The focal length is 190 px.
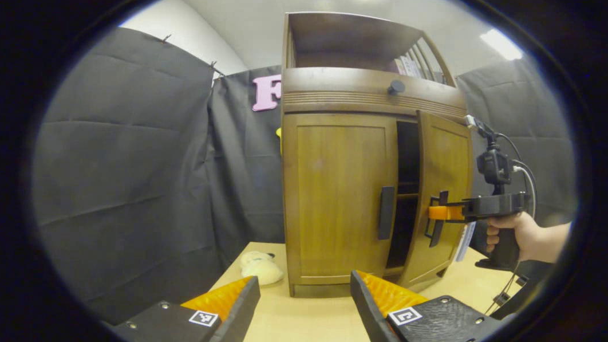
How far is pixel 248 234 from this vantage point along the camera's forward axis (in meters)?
1.149

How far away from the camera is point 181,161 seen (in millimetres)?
911

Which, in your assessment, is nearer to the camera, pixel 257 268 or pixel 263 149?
pixel 257 268

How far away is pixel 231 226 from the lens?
1.153 meters

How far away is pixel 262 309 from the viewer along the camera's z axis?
1.425 feet

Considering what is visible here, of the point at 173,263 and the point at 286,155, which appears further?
the point at 173,263

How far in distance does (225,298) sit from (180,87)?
4.340ft

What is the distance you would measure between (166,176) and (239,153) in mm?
521

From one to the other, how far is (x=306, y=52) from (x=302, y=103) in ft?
2.374

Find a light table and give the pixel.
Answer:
(299, 330)

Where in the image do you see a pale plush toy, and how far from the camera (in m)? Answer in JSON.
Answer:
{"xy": [260, 267], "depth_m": 0.578}

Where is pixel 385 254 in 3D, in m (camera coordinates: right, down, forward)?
(0.246, 0.277, 0.455)

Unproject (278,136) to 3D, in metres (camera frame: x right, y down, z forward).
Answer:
(-0.168, -0.261, 1.191)

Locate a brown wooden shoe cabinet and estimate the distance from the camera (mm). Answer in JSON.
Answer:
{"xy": [345, 98], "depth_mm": 426}

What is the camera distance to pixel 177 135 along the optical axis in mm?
886

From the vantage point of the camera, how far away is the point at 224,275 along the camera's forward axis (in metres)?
0.613

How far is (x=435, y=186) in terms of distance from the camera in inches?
12.43

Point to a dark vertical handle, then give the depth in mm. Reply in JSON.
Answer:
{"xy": [386, 212], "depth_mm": 419}

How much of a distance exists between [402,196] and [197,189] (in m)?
1.098

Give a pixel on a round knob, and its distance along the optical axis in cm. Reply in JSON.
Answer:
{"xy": [395, 87], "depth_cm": 38.5}

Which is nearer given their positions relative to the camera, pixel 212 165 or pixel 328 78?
pixel 328 78

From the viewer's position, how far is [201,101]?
3.637 ft
